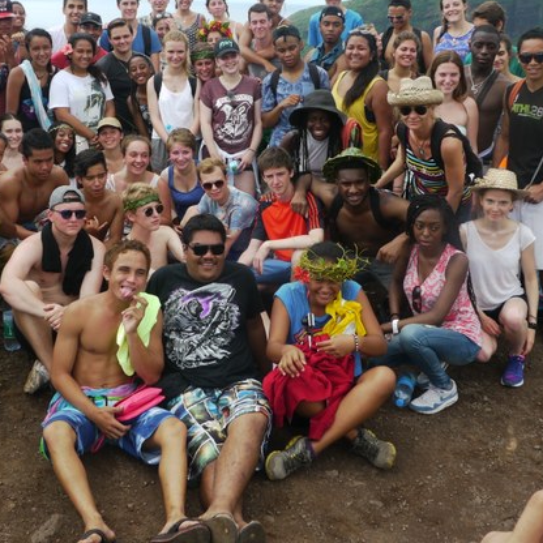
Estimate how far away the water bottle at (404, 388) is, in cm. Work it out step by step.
Opposite edges: (408, 373), (400, 408)
True span: about 25.5 cm
Span in the image = sqrt((408 - 400)^2 + (408 - 373)^2) = 36 px
Focal length: about 700 px
Distance = focal length * true span / span in the image = 700 * 25.5 / 36 = 495.8 cm
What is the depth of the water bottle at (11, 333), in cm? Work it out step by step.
Opposite edges: (4, 309), (15, 352)
True span: about 34.3 cm
Span in the image = sqrt((15 - 4)^2 + (352 - 309)^2) = 44 px
Distance = focal length * true span / span in the image = 700 * 34.3 / 44 = 545.7 cm
